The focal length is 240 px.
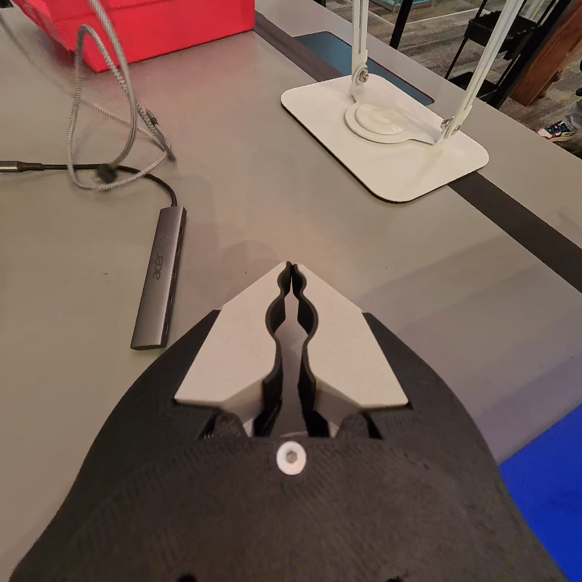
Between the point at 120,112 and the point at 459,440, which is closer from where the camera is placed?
the point at 459,440

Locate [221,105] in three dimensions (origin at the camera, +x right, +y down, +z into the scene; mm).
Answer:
(-86, -229, 302)

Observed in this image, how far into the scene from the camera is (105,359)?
15.9 centimetres

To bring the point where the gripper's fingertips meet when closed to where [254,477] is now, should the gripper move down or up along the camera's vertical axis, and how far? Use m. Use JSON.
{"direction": "down", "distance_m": 0.051}

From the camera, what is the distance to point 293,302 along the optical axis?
18.6 centimetres

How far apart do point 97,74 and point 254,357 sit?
45.7 centimetres

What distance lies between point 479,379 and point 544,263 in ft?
0.450

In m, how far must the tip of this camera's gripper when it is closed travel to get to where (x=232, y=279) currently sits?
0.061

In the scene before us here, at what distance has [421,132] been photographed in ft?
0.933

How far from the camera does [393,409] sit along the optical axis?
0.064m

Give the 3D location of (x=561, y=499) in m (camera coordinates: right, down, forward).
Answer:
(0.144, 0.111, 0.130)

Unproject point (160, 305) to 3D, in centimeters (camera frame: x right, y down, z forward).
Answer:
(-9.0, 1.0, 16.9)

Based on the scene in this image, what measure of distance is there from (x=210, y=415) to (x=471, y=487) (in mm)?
58

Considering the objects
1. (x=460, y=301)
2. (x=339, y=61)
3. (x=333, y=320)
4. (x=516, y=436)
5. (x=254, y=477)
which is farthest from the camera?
(x=339, y=61)

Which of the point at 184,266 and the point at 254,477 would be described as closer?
the point at 254,477

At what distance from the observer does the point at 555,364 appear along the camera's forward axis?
174mm

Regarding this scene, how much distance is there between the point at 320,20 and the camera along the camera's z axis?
448 mm

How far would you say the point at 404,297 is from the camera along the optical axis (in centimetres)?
19.3

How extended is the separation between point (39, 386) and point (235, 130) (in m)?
0.290

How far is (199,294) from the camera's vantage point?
184mm

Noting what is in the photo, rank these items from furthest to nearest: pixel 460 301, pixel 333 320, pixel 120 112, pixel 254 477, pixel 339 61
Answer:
pixel 339 61 > pixel 120 112 > pixel 460 301 > pixel 333 320 > pixel 254 477

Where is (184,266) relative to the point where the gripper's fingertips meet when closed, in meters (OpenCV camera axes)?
(-0.085, -0.004, 0.042)

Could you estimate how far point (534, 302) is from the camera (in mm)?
197

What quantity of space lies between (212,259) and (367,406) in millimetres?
169

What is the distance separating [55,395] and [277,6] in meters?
0.696

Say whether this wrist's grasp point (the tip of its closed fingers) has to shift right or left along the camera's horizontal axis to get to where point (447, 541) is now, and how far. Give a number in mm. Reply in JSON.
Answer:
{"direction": "right", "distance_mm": 25}

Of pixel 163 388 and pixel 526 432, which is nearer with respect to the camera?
pixel 163 388
